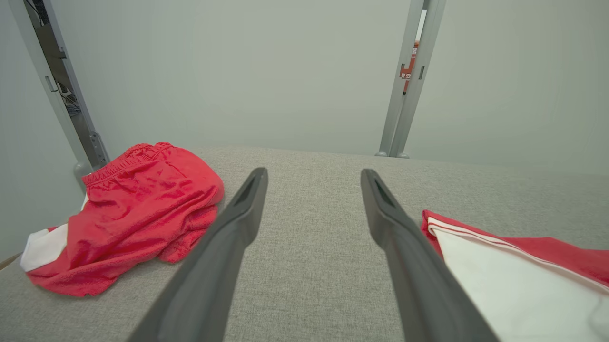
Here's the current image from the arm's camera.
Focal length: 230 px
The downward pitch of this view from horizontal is 33°.
